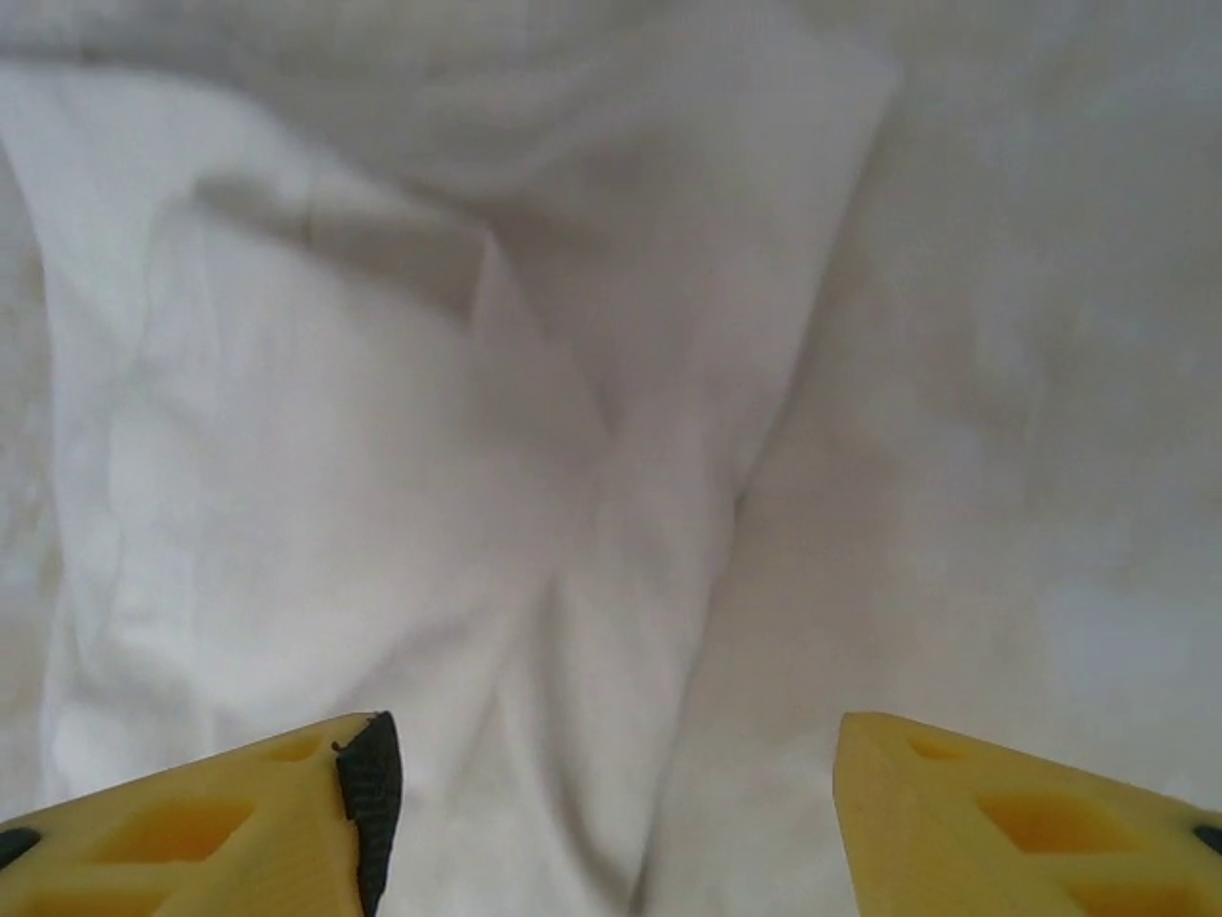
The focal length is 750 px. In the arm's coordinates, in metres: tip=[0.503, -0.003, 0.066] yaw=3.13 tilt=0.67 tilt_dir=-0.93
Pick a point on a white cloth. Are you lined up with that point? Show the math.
White cloth: pixel (413, 421)
Going straight down, the gripper lands at: (738, 670)
Offset right in the picture ~ -0.071 m
Offset up in the picture ~ 0.050 m
Picture right, in the arm's axes = (cos(yaw), sin(yaw)) = (cos(3.13), sin(3.13)) = (-1.000, 0.012)
Picture up, in the arm's axes = (-sin(yaw), cos(yaw)) = (-0.012, -1.000)
Move = offset right * picture right + offset up * picture up = -0.071 * (-1.000, 0.012) + 0.050 * (-0.012, -1.000) = (0.070, -0.051) m
Goal = tip + move = (0.503, -0.003) + (0.070, -0.051) = (0.573, -0.054) m
Distance to move = sqrt(0.070**2 + (-0.051)**2) = 0.087 m
Lined up (within 0.02 m)? 0.087 >= 0.02, so no
